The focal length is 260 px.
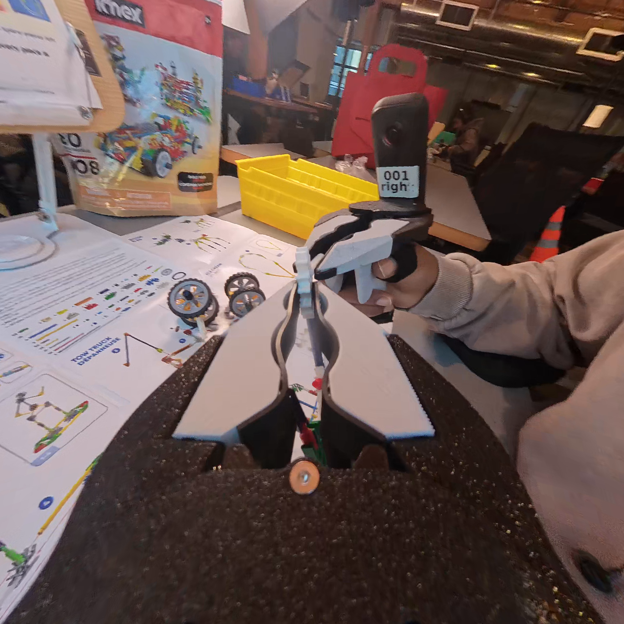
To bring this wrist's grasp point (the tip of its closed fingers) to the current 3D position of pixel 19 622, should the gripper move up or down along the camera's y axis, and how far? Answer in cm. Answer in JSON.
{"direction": "down", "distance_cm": 6.0}

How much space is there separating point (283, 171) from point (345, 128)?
446 millimetres

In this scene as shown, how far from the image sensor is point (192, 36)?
37.3cm

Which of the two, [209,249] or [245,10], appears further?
[245,10]

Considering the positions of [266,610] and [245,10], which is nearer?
[266,610]

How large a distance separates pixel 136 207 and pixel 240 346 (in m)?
0.497

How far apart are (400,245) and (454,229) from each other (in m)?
0.516

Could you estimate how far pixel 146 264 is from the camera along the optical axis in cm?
36.8

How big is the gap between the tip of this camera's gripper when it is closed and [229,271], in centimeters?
27.9

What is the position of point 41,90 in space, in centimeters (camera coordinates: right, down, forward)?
(-27.4, -22.5, 26.5)

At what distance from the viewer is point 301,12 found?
4.070m

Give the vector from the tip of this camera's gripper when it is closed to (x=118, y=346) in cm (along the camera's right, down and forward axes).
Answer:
(-19.4, 4.9, 11.0)

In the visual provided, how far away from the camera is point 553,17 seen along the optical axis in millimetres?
4265

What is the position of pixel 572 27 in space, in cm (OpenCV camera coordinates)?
(415.1, -453.4, 417.2)

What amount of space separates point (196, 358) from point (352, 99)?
110.3 cm

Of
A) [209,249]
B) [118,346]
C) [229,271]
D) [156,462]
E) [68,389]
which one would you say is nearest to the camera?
[156,462]

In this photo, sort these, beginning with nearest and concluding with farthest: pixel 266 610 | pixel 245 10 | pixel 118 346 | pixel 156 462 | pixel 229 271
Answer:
pixel 266 610, pixel 156 462, pixel 118 346, pixel 229 271, pixel 245 10

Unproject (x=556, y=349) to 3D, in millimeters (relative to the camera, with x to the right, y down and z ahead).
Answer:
(320, 49, 342)

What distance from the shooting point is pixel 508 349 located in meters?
0.343

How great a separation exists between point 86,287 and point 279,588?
1.267 feet

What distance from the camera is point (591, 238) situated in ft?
8.342

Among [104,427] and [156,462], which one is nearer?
[156,462]

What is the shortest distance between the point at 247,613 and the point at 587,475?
280 mm

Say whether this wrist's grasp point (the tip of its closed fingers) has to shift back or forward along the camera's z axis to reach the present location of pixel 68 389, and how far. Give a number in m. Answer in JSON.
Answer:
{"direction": "forward", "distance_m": 0.067}

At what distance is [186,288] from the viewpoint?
285mm

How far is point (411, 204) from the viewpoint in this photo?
0.244 m

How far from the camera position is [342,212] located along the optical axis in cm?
25.1
